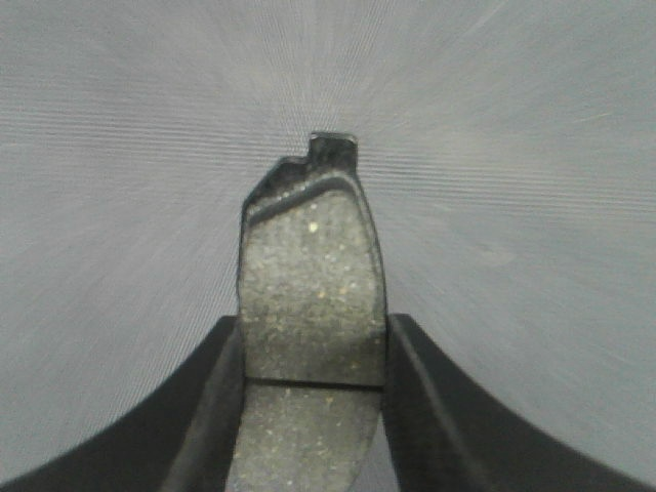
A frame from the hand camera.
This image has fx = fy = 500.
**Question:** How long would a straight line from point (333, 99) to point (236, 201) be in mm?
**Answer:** Roughly 63 millimeters.

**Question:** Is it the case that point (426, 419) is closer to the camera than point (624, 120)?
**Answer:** Yes.

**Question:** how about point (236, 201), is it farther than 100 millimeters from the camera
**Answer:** Yes.

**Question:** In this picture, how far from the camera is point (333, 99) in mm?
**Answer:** Roughly 228 millimeters.

